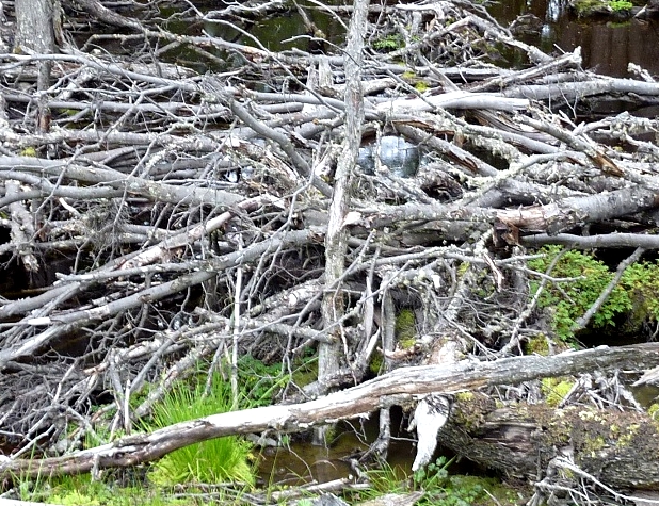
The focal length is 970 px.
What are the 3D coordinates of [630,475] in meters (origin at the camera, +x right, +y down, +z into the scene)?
(1.45, 1.07, 4.73)

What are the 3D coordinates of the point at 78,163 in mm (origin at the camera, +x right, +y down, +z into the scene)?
(-1615, -576, 6221)

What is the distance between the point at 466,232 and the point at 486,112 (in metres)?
2.22

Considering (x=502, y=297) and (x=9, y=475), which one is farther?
(x=502, y=297)

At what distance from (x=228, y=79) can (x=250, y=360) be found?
324cm

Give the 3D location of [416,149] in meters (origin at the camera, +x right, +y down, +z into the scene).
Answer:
(0.86, -1.02, 9.58)

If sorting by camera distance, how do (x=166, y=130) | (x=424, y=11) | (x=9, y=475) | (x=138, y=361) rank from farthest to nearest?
(x=424, y=11) > (x=166, y=130) > (x=138, y=361) > (x=9, y=475)

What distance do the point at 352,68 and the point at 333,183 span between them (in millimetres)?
1571

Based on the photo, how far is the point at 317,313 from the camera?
620cm

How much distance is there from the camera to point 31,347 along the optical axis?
5694 millimetres

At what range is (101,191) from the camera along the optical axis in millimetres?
6022

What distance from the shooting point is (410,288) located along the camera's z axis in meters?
6.05

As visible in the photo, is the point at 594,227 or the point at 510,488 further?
the point at 594,227

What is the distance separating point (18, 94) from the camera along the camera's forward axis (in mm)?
8396

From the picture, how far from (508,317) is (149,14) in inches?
339

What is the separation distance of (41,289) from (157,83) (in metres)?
1.83

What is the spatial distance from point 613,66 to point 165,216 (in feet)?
22.9

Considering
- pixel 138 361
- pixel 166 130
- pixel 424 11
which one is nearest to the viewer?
pixel 138 361

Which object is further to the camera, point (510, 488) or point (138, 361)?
point (138, 361)

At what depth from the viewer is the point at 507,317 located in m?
5.92

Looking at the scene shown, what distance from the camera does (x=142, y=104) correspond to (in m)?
7.24

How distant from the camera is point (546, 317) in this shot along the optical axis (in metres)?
6.28

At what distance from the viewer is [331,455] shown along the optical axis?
562cm
